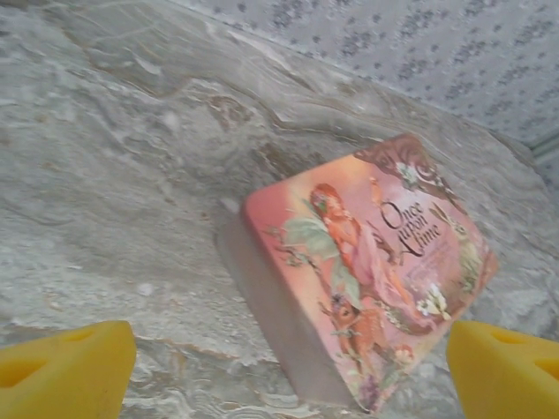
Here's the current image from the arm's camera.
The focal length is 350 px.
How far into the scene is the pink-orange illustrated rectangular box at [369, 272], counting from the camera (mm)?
roughly 284 millimeters
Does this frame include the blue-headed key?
no
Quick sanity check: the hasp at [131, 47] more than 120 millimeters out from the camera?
no hasp visible
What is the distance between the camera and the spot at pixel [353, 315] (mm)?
roughly 260 millimeters
